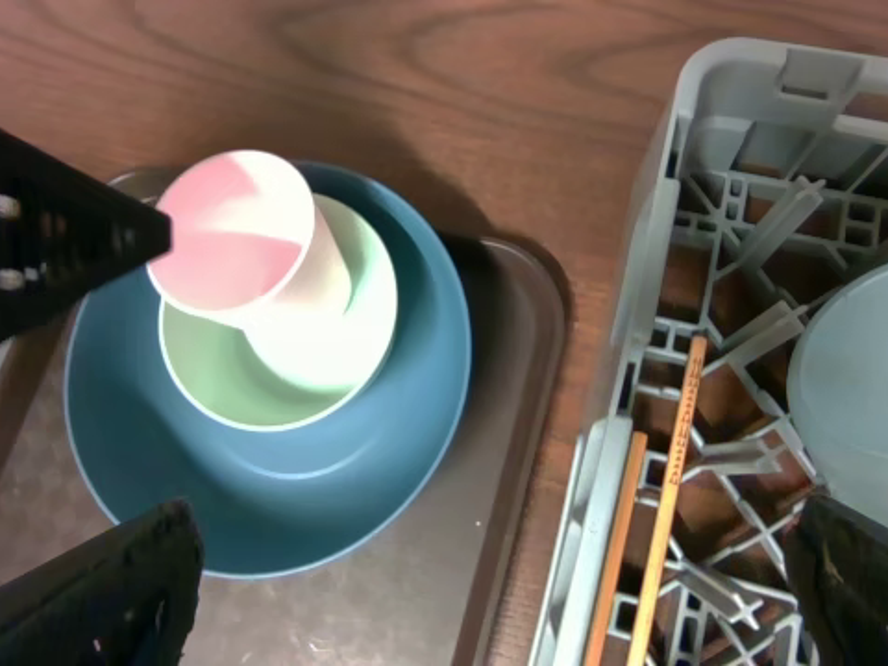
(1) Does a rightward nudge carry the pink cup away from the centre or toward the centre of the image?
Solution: toward the centre
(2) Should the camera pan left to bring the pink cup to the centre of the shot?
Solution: yes
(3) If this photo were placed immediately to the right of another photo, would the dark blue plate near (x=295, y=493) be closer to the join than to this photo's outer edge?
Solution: yes
